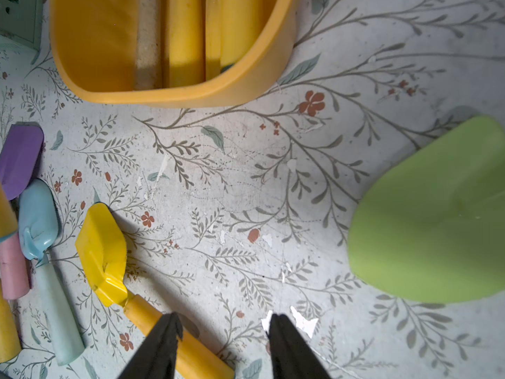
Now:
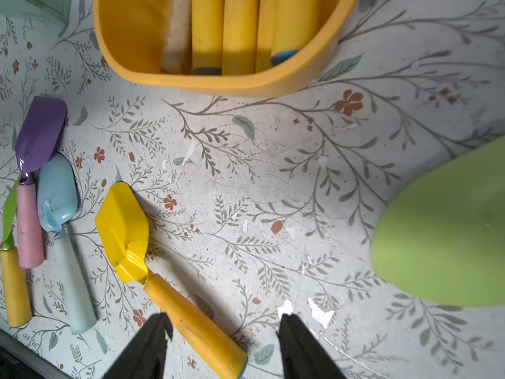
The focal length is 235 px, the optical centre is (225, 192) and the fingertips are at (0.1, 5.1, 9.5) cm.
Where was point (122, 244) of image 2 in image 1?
[100, 267]
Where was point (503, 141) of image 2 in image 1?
[463, 128]
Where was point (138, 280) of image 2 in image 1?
[118, 302]
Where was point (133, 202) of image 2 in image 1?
[111, 223]
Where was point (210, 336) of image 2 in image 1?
[194, 357]
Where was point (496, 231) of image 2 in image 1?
[467, 222]
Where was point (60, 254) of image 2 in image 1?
[43, 282]
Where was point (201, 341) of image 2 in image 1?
[185, 363]
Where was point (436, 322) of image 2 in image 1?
[420, 322]
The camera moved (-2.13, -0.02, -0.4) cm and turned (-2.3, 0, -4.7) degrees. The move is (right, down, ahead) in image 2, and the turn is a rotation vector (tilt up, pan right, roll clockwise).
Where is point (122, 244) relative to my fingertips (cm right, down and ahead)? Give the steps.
Same point in image 1: (100, 267)
Lens distortion: small
Without the rotation = (100, 267) rotated by (2.3, 0, 4.7) degrees = (96, 246)
Parallax in x = 96 - 122 = -26 px
Pixels from centre = 96 - 225 = -129 px
Depth = (focal length * move right - pixels from centre * move ahead) / parallax = (235 * (-2.13) - (-129) * (-0.4)) / (-26) = (-500.55 - 51.6) / (-26) = -552.15 / (-26) = 21.2 cm
Right of the camera: about -9.4 cm
Down from the camera: about 4.4 cm
From the fingertips = (right, down, depth) - fingertips = (-9.4, 4.4, 21.2) - (0.1, 5.1, 9.5) = (-9.5, -0.7, 11.7) cm
Would the fingertips close on that exact spot? no
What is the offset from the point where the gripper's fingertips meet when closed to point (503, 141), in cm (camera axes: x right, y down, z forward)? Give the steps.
Same point in image 1: (463, 128)
Lens distortion: small
Without the rotation = (463, 128) rotated by (2.3, 0, 4.7) degrees = (470, 138)
Parallax in x = 470 - 503 = -33 px
Pixels from centre = 470 - 225 = 245 px
Depth = (focal length * move right - pixels from centre * move ahead) / parallax = (235 * (-2.13) - 245 * (-0.4)) / (-33) = (-500.55 - (-98)) / (-33) = -402.55 / (-33) = 12.2 cm
Right of the camera: about 14.5 cm
Down from the camera: about -2.5 cm
From the fingertips = (right, down, depth) - fingertips = (14.5, -2.5, 12.2) - (0.1, 5.1, 9.5) = (14.4, -7.6, 2.7) cm
Would the fingertips close on that exact spot? no
